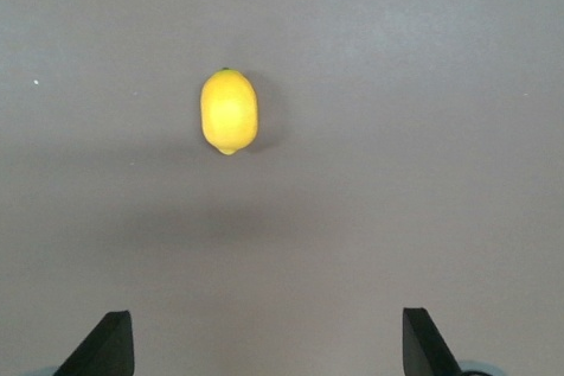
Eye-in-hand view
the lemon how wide 5.6 centimeters
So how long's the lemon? 9.1 centimeters
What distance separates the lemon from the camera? 46.7 centimeters
